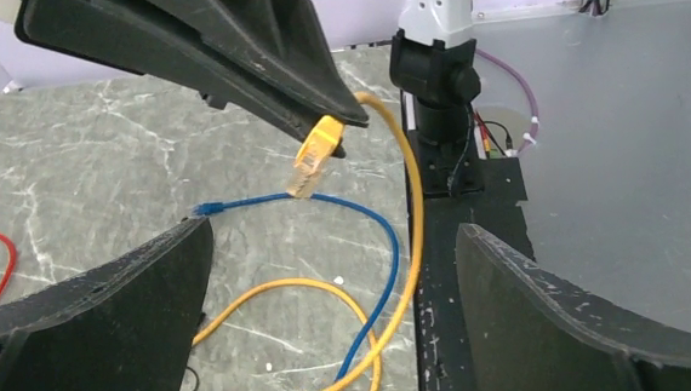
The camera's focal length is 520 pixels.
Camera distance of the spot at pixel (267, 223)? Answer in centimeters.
Somewhere near 60.2cm.

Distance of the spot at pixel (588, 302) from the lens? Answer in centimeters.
Maybe 9.0cm.

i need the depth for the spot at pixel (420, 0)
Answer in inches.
Estimated at 19.6in.

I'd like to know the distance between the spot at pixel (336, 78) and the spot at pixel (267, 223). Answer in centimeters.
I get 41.8cm.

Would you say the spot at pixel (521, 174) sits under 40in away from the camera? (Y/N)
Y

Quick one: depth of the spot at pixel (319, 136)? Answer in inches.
Depth: 6.6in.

